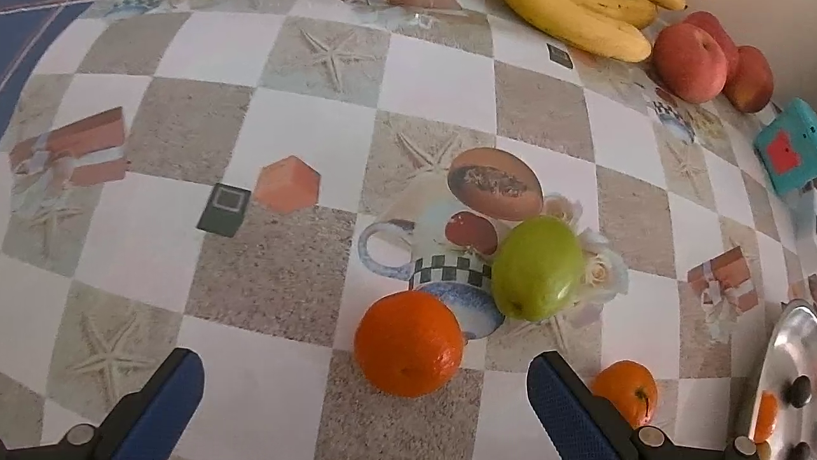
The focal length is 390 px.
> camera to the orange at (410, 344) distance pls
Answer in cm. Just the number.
12.7
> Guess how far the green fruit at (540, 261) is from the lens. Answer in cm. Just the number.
14.4
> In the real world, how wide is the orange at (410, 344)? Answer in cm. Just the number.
3.8
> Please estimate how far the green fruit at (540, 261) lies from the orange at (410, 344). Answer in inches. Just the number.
2.5
